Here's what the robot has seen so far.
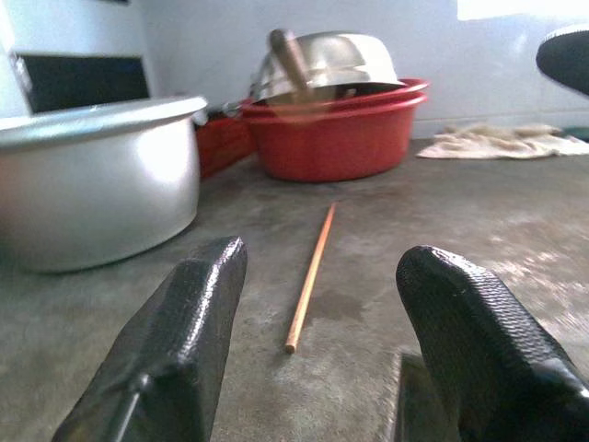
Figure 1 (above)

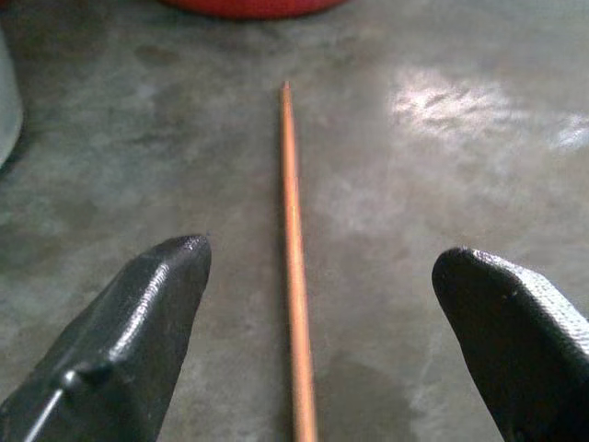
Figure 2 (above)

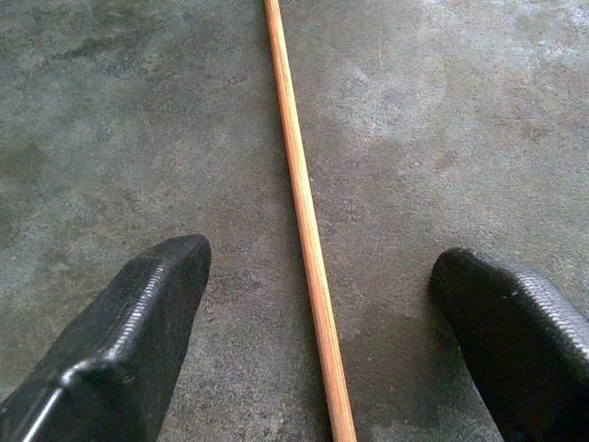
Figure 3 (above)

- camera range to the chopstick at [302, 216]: 0.11 m
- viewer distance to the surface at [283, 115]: 0.13 m
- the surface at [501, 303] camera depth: 0.07 m
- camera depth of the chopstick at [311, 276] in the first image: 0.26 m
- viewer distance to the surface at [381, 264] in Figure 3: 0.11 m
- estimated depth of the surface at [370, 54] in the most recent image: 0.14 m
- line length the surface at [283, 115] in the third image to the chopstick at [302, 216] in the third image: 0.04 m
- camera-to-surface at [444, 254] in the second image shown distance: 0.10 m
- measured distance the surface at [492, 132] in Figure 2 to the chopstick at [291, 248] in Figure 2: 0.15 m
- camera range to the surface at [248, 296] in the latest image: 0.11 m
